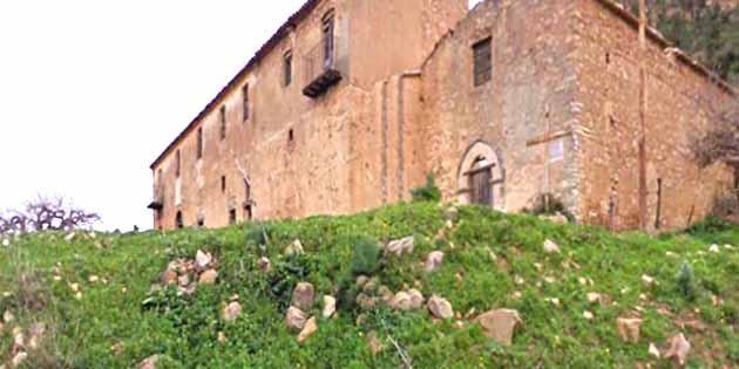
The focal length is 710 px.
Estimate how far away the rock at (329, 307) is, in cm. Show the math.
Opposite edges: (330, 295), (327, 318)
Physical size ≈ 24.4 cm
Size in pixels = √((330 − 327)² + (318 − 295)²) = 23 px
Distance = focal length × physical size ÷ size in pixels = 710 × 24.4 ÷ 23 = 753.2 cm
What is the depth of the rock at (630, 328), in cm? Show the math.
Opposite edges: (616, 321), (642, 321)
Physical size ≈ 26.9 cm
Size in pixels = 642 − 616 = 26 px
Distance = focal length × physical size ÷ size in pixels = 710 × 26.9 ÷ 26 = 734.6 cm
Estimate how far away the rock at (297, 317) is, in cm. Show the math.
Opposite edges: (295, 306), (295, 329)
Physical size ≈ 23.7 cm
Size in pixels = 329 − 306 = 23 px
Distance = focal length × physical size ÷ size in pixels = 710 × 23.7 ÷ 23 = 731.6 cm
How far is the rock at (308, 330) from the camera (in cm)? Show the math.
Opposite edges: (315, 316), (299, 342)
Physical size ≈ 30.3 cm
Size in pixels = √((315 − 299)² + (342 − 316)²) = 31 px
Distance = focal length × physical size ÷ size in pixels = 710 × 30.3 ÷ 31 = 694.0 cm
